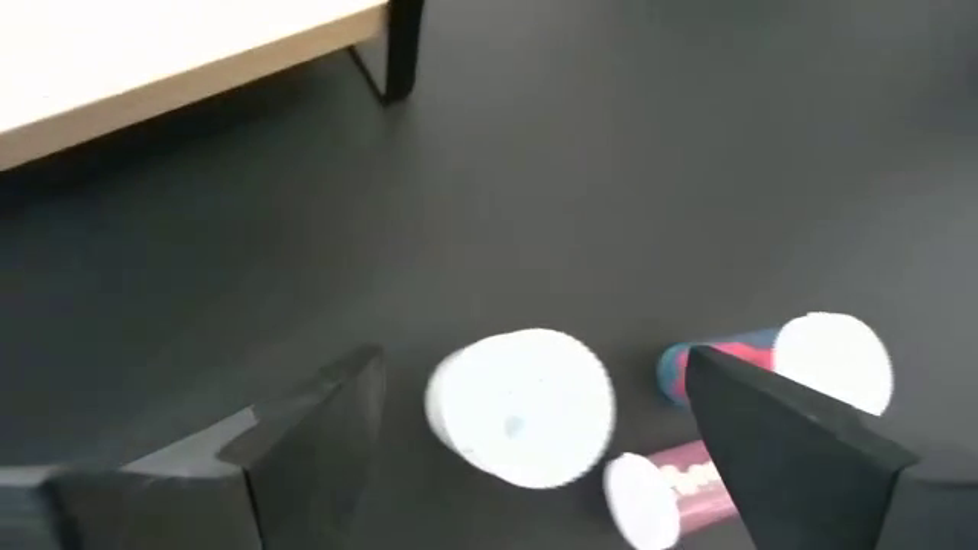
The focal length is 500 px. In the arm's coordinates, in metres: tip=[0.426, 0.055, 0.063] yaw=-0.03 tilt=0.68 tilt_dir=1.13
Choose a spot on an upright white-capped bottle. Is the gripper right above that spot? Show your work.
Upright white-capped bottle: pixel (520, 411)
Spot straight below the gripper: (474, 380)
Gap right in the picture ~ -0.007 m (measured parallel to the ground, though from here the point appears right of the landing spot)
Gap up in the picture ~ -0.010 m
Picture right, in the arm's axes = (cos(yaw), sin(yaw)) = (cos(-0.03), sin(-0.03)) = (1.000, -0.030)
Picture up, in the arm's axes = (-sin(yaw), cos(yaw)) = (0.030, 1.000)
Move = gap right * picture right + gap up * picture up = -0.007 * (1.000, -0.030) + (-0.010) * (0.030, 1.000) = (-0.007, -0.010) m
New position = tip + move = (0.426, 0.055) + (-0.007, -0.010) = (0.419, 0.045) m
Distance to move = sqrt((-0.007)**2 + (-0.010)**2) = 0.012 m
Lined up (within 0.02 m)? 0.012 < 0.02, so yes
